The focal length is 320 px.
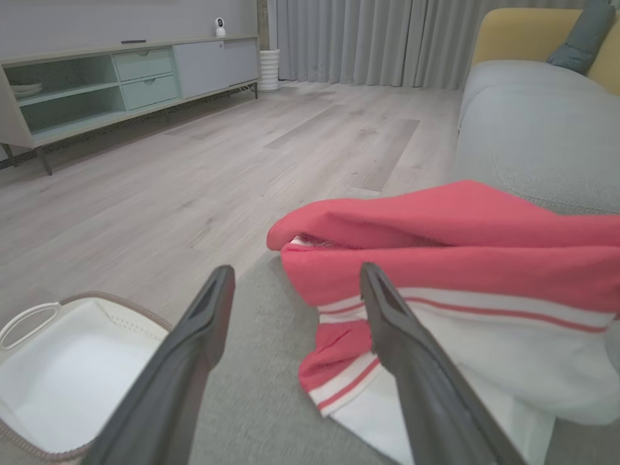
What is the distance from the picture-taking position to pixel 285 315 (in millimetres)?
256

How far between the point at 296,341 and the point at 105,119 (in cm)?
192.1

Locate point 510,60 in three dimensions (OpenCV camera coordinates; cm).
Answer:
(133.2, -114.8, 215.3)

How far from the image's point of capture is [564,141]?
65.2 cm

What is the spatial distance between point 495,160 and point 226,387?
656 mm

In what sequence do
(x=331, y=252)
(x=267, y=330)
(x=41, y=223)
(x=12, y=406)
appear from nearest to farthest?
(x=331, y=252)
(x=267, y=330)
(x=12, y=406)
(x=41, y=223)

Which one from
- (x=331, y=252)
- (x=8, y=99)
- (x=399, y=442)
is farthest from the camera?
(x=8, y=99)

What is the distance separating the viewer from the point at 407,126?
6.901 ft

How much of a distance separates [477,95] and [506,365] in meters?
1.42

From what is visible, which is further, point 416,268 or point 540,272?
point 416,268

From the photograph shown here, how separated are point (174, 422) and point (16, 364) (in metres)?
0.65

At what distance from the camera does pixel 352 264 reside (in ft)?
0.65

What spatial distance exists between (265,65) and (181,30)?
2.870ft

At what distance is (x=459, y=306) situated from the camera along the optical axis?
0.557 feet

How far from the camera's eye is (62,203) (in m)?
1.20

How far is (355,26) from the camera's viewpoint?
329.8cm

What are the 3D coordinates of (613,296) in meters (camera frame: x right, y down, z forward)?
(0.127, 0.027, 0.131)

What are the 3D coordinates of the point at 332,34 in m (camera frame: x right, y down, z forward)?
(0.229, -2.106, 3.412)

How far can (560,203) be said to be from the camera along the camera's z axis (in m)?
0.50

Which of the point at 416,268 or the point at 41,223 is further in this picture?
the point at 41,223

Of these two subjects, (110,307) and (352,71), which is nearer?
(110,307)

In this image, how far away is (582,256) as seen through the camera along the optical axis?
0.14 m

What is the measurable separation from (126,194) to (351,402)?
4.484 ft
